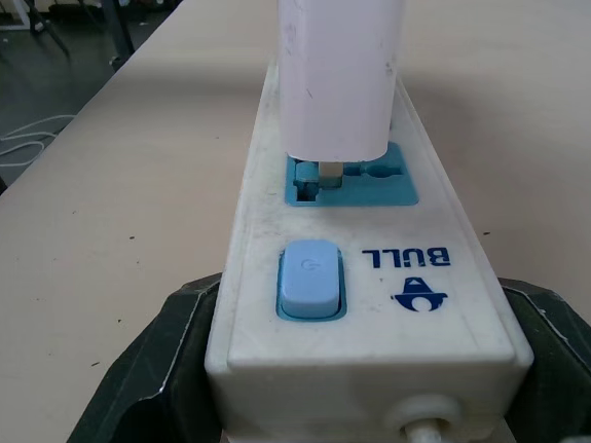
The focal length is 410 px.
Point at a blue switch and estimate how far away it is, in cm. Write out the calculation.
Position in the image: (310, 262)
Endpoints: (280, 279), (338, 279)
Span in pixels = 338 - 280 = 58 px
True span ~ 1.0 cm
Depth = focal length * true span / span in pixels = 410 * 1.0 / 58 = 7.1 cm
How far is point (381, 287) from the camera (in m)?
0.074
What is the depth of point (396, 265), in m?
0.078
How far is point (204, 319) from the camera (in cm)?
7.2
